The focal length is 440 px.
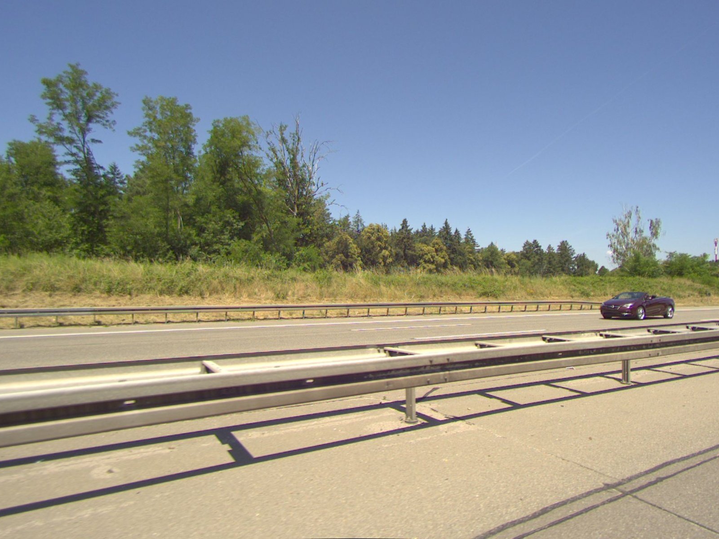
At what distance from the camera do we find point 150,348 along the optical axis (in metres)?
10.0

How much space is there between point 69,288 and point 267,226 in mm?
26448

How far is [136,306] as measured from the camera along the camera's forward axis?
19211 millimetres

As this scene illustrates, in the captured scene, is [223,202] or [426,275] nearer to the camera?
[426,275]

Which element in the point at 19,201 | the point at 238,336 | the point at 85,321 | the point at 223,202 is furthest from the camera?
the point at 223,202

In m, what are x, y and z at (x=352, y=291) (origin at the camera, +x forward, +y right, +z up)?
(28.16, -0.44, -1.33)

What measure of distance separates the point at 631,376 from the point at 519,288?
1220 inches

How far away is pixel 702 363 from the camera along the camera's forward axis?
8.02 m

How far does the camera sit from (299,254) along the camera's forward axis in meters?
40.8

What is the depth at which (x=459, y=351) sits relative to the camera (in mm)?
4451

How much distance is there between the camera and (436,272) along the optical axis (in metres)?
36.0

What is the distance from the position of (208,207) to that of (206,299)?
19.1m

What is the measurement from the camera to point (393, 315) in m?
23.1

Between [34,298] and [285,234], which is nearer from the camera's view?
[34,298]

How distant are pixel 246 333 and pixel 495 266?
1174 inches

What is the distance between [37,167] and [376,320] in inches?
1645

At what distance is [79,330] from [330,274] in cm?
1623

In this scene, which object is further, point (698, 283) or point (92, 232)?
point (698, 283)

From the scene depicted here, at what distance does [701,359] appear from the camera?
843 cm

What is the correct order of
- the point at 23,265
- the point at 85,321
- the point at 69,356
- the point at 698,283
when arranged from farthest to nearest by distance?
the point at 698,283
the point at 23,265
the point at 85,321
the point at 69,356

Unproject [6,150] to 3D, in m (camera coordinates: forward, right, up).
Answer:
(41.31, -32.98, 10.66)

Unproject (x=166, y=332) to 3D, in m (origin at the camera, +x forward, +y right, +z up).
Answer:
(14.38, -6.29, -1.96)

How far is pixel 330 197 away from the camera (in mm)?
45669
